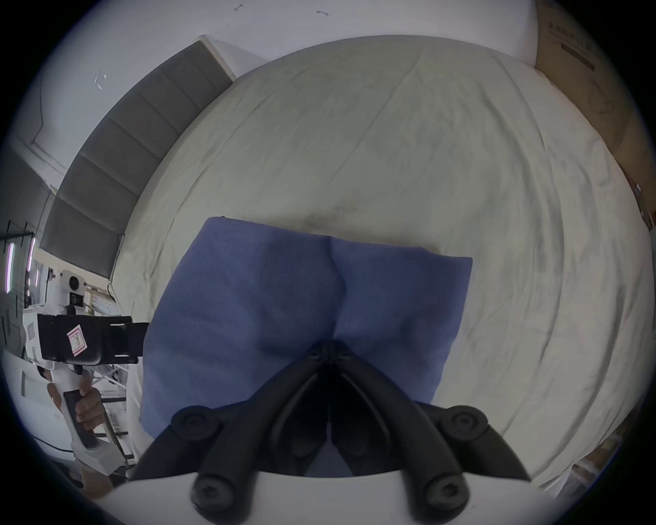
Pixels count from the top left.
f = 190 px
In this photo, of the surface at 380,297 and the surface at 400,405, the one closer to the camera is the surface at 400,405.
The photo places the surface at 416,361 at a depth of 0.095 meters.
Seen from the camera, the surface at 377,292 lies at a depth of 0.113 meters.
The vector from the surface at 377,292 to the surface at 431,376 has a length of 0.063 meters.
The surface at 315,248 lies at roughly 0.128 meters from the camera.
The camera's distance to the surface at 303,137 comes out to 0.204 meters.
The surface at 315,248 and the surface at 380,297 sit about 0.052 meters from each other.
